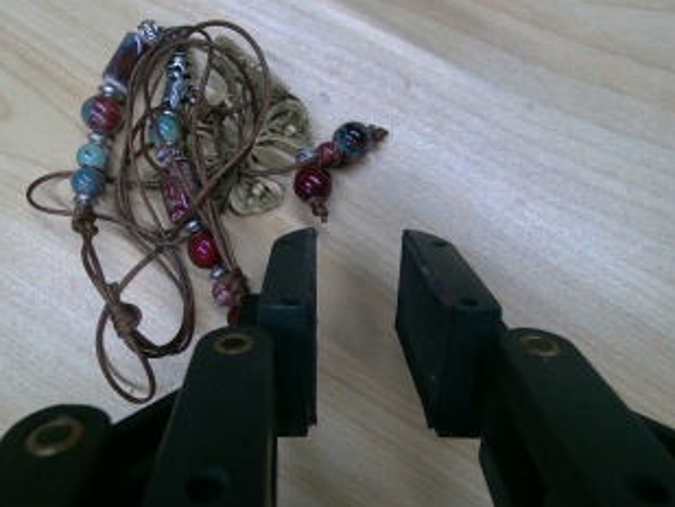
For this image, determine the depth of the point at (405, 33). Reply in plain English.
Answer:
From the viewpoint of this photo, the point at (405, 33) is 13.1 centimetres away.
Camera-to-point at (123, 407) range? Reply in plain English.
Answer:
The camera is separated from the point at (123, 407) by 11.8 centimetres.
The point at (132, 62) — depth? Reply in plain English.
Answer:
The estimated depth of the point at (132, 62) from the camera is 12.1 centimetres.
